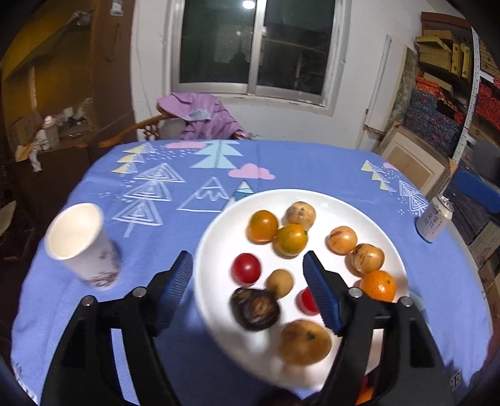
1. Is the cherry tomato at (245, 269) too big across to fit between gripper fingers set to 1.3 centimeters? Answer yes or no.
yes
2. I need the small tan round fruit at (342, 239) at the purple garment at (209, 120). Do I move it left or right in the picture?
left
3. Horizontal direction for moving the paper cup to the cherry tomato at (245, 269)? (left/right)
right
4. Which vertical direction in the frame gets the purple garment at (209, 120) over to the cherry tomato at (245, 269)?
down
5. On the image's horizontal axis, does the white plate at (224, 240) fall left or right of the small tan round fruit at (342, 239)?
left
